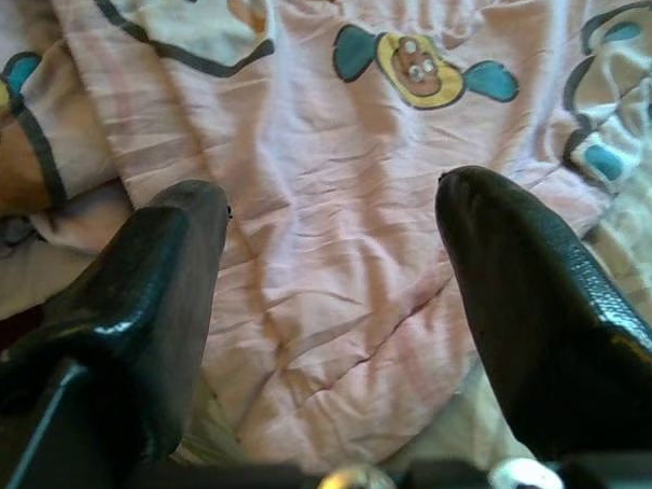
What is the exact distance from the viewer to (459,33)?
1.224ft

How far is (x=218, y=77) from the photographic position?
0.285m

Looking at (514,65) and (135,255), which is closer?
(135,255)

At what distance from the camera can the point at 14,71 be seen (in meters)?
0.278

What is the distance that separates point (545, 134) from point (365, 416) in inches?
9.40

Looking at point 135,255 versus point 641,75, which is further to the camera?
point 641,75

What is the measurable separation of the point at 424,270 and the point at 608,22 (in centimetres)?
27.9

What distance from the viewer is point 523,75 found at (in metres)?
0.338

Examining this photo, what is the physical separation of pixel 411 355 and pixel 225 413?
112mm

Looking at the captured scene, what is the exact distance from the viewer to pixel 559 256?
0.062 meters

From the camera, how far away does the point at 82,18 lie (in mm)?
278

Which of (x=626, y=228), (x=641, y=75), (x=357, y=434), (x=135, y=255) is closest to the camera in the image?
(x=135, y=255)

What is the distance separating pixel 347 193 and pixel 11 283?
0.246 m

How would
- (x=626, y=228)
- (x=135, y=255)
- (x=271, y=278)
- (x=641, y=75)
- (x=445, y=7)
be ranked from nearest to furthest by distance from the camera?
(x=135, y=255), (x=271, y=278), (x=626, y=228), (x=641, y=75), (x=445, y=7)

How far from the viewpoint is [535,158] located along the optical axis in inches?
11.98

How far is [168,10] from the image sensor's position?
0.945ft

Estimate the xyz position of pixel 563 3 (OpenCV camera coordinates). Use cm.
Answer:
(20.2, -20.5, 36.3)

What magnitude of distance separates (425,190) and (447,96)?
9.4cm

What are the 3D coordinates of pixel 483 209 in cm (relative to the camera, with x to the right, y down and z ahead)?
(2.9, -0.6, 7.9)

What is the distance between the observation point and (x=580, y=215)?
0.281m

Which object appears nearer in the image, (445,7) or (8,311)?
(8,311)

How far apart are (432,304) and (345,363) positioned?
6.1cm

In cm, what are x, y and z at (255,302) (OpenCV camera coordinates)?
(-4.2, 3.4, 25.4)
